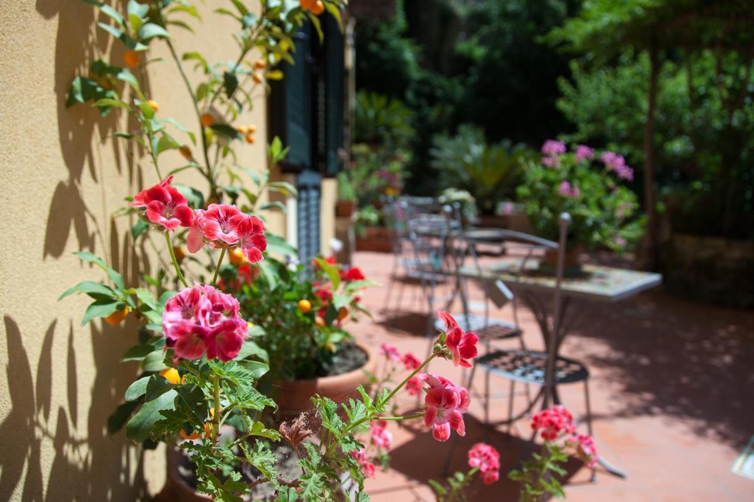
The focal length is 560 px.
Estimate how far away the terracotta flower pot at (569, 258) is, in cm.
288.7
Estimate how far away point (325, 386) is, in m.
1.676
